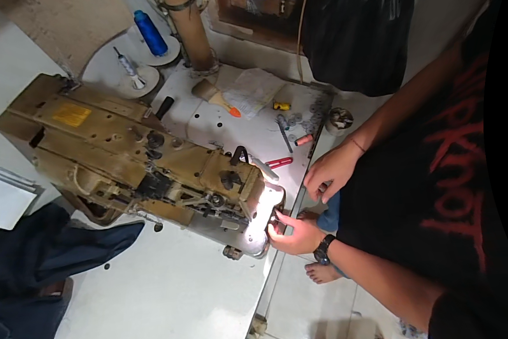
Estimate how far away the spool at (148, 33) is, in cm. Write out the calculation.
Edges: (136, 10), (163, 56)
Physical span ≈ 15.2 cm
Apparent span = sqrt((163 - 136)^2 + (56 - 10)^2) = 53 px
Focal length ≈ 250 px
Depth = focal length * physical span / apparent span = 250 * 15.2 / 53 = 71.7 cm
